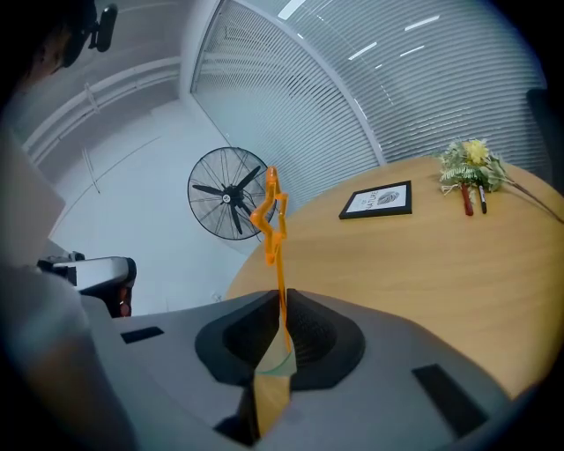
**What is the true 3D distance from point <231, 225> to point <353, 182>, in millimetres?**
Roughly 981 mm.

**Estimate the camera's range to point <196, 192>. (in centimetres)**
Roughly 98.2 cm.

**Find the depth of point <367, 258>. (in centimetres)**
Roughly 23.2 cm.

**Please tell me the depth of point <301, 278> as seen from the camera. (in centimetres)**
Roughly 29.5 cm.

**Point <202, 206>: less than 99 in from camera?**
Yes.

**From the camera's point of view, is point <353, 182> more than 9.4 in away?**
Yes.

